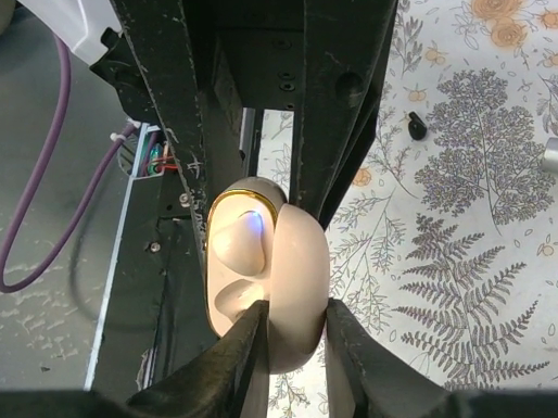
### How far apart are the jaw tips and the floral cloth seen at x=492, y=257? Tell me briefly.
25.1cm, roughly.

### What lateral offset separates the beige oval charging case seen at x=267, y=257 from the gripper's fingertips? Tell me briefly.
Estimate: 0.9cm to the left.

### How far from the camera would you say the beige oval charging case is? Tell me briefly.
Estimated at 13.7cm.

